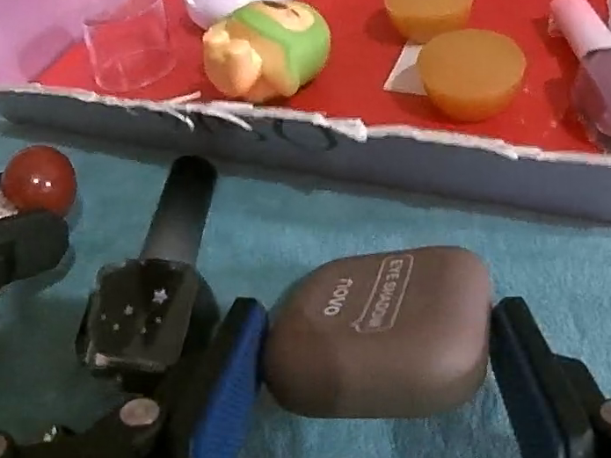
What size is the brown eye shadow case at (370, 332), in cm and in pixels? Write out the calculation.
Physical size ≈ 4.7 cm
Opposite edges: (266, 332), (489, 332)
Size in the image = 489 - 266 = 223 px
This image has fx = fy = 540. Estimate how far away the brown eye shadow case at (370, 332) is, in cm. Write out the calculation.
Depth = focal length * physical size / size in the image = 540 * 4.7 / 223 = 11.4 cm
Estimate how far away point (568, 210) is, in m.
0.146
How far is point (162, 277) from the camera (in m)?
0.129
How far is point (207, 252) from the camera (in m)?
0.156
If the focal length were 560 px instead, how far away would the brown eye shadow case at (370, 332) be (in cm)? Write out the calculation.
Depth = focal length * physical size / size in the image = 560 * 4.7 / 223 = 11.8 cm
